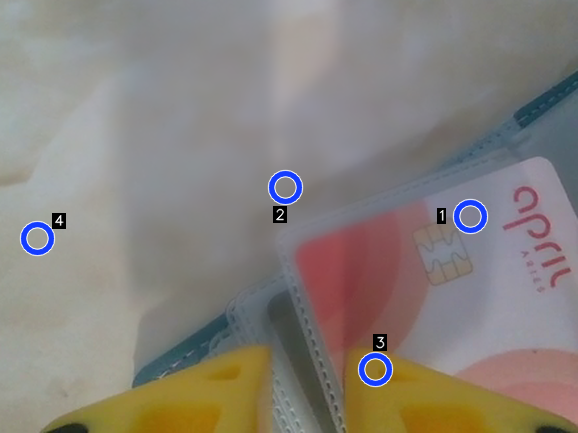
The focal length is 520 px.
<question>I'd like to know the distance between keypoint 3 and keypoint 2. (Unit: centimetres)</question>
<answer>4 centimeters</answer>
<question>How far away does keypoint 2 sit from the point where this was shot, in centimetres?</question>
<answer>11 centimeters</answer>
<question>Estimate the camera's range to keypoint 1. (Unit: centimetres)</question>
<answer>10 centimeters</answer>
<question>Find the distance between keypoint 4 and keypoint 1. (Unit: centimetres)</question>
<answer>8 centimeters</answer>
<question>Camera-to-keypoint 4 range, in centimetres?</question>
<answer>10 centimeters</answer>
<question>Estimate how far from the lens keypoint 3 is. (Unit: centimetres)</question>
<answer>8 centimeters</answer>
